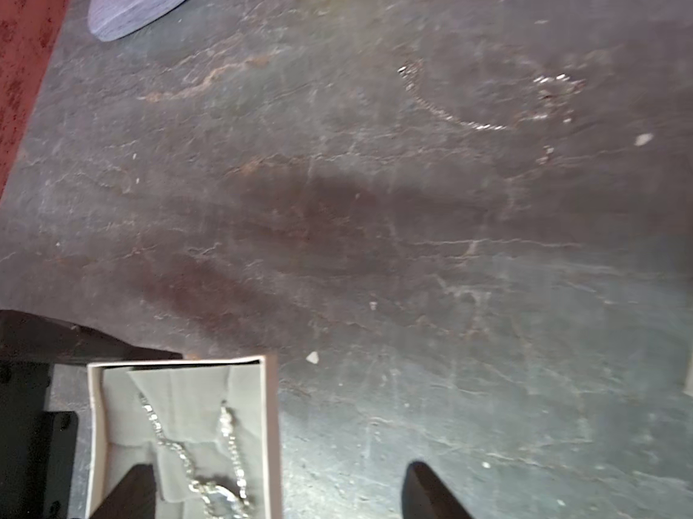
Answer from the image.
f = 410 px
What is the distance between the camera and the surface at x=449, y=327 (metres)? It's roughly 0.288 metres from the lens.
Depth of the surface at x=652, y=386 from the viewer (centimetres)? Close to 25.3 centimetres.
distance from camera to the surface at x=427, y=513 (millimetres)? Depth: 87 millimetres.
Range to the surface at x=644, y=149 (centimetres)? Roughly 27.3 centimetres from the viewpoint.
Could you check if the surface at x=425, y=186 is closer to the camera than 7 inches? no
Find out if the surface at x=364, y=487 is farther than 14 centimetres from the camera yes
